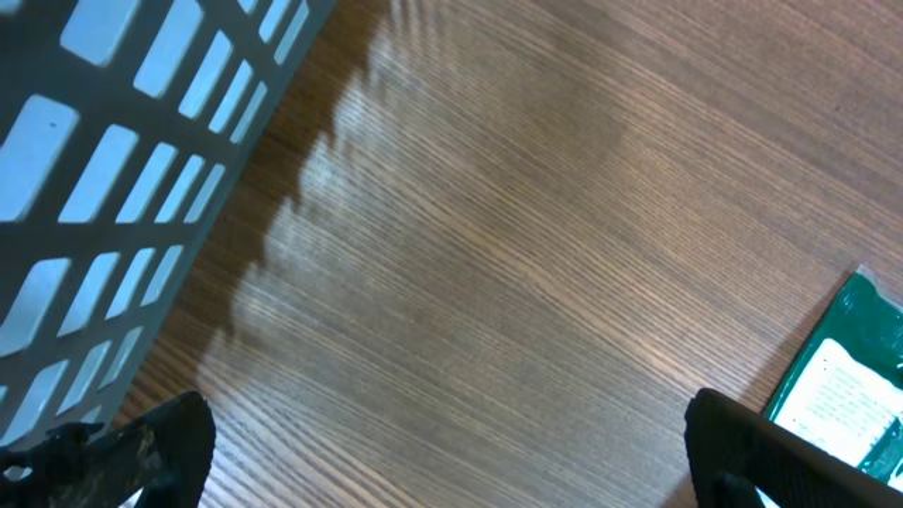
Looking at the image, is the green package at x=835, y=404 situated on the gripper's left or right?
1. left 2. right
2
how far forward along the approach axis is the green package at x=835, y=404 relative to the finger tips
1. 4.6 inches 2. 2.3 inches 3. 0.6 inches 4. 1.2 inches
1
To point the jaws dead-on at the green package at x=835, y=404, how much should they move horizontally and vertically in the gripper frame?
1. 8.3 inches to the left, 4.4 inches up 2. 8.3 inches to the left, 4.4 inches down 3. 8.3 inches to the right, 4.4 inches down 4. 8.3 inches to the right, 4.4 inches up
3
